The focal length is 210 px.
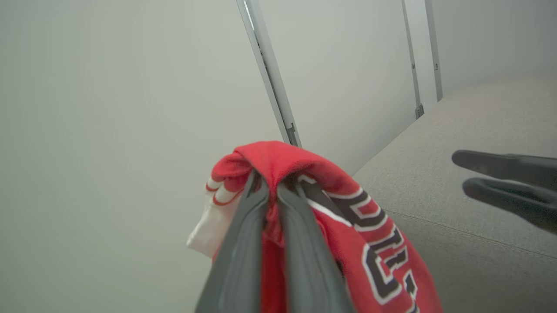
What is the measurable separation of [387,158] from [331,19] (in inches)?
24.61

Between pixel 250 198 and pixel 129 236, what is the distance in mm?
596

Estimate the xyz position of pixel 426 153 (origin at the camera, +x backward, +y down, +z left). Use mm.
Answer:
(-562, 11, -395)

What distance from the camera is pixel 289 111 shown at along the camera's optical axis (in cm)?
79.0

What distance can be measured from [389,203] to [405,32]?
4.132 feet

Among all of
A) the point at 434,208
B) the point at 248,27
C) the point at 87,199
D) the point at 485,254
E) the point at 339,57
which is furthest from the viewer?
the point at 339,57

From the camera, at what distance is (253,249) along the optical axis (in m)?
0.063

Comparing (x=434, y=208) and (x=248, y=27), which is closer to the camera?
(x=434, y=208)

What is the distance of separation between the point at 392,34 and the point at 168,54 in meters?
1.194

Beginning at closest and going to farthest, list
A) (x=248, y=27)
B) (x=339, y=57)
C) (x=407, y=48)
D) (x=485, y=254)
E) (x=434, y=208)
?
(x=485, y=254), (x=434, y=208), (x=248, y=27), (x=339, y=57), (x=407, y=48)

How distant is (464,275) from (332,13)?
37.57 inches

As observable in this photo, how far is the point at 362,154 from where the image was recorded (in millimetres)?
1104

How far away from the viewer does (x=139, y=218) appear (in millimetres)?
527

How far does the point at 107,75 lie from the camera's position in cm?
46.7

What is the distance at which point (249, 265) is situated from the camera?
5.9 centimetres

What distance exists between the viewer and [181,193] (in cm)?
58.4

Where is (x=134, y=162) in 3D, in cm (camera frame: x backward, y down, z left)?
(-51.2, 3.1, 35.1)

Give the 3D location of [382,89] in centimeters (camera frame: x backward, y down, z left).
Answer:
(-116.2, -32.9, -56.8)

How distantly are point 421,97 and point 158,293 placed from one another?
1595 mm

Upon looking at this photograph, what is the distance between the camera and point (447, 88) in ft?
3.790

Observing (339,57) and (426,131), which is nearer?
(426,131)

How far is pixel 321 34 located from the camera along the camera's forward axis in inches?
33.55

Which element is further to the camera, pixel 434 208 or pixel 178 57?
pixel 178 57
